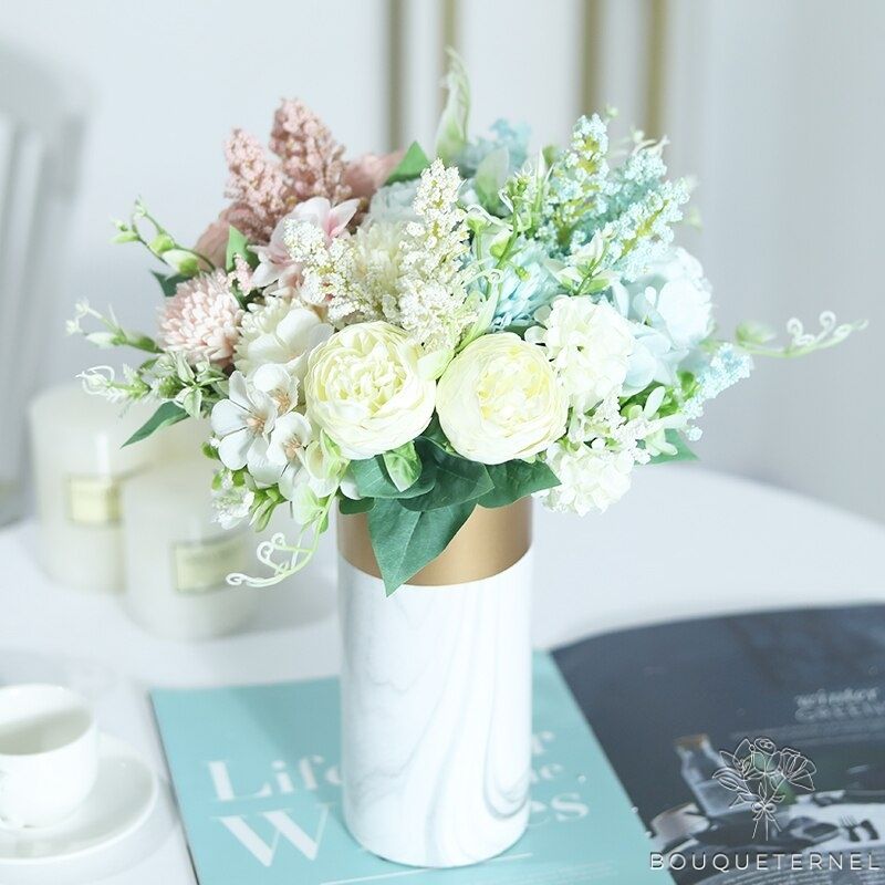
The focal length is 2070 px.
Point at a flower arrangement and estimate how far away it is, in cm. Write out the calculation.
Location: (429, 333)
Opposite edges: (86, 372), (855, 328)
Apparent size = √((855 − 86)² + (372 − 328)²) = 770 px
Physical size ≈ 38.1 cm
Depth = focal length × physical size / apparent size = 2070 × 38.1 / 770 = 102.4 cm
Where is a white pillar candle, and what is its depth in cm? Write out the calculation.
Location: (83, 483)
Opposite edges: (83, 391), (83, 587)
Apparent size = 587 − 391 = 196 px
Physical size ≈ 13.4 cm
Depth = focal length × physical size / apparent size = 2070 × 13.4 / 196 = 141.5 cm
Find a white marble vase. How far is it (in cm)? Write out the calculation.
Location: (435, 714)
Opposite edges: (435, 866), (488, 511)
Apparent size = √((488 − 435)² + (866 − 511)²) = 359 px
Physical size ≈ 19.3 cm
Depth = focal length × physical size / apparent size = 2070 × 19.3 / 359 = 111.3 cm
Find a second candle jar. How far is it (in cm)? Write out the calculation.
Location: (184, 556)
Opposite edges: (162, 468), (204, 636)
Apparent size = √((204 − 162)² + (636 − 468)²) = 173 px
Physical size ≈ 11.3 cm
Depth = focal length × physical size / apparent size = 2070 × 11.3 / 173 = 135.2 cm
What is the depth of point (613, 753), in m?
1.228
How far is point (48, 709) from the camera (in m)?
1.174
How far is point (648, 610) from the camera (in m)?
1.393
